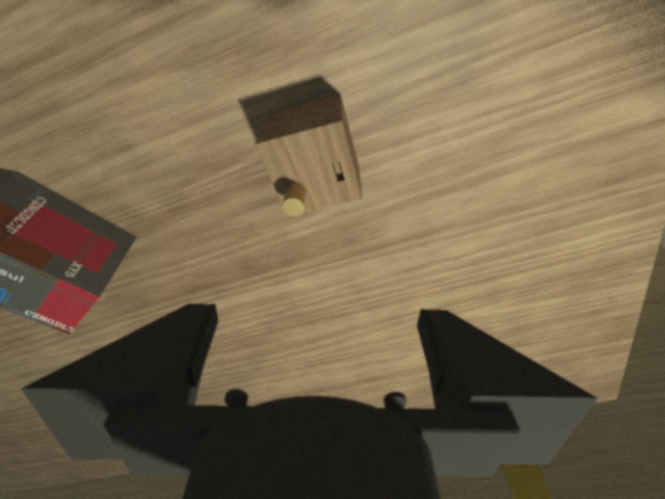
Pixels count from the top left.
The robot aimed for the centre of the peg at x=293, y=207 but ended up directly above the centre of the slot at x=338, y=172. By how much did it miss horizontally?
3.7 centimetres
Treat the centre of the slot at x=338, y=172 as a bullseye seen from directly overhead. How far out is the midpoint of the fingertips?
3.7 centimetres
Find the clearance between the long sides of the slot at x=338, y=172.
0.6 centimetres
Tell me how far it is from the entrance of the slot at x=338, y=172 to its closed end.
0.9 centimetres
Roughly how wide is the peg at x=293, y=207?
1.6 centimetres
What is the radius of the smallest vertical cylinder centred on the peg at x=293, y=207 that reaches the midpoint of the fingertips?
5.7 centimetres
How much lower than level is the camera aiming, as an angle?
49°
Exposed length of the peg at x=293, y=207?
2.2 centimetres
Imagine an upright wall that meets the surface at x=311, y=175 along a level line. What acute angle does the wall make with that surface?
90°
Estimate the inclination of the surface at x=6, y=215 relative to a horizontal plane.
90°
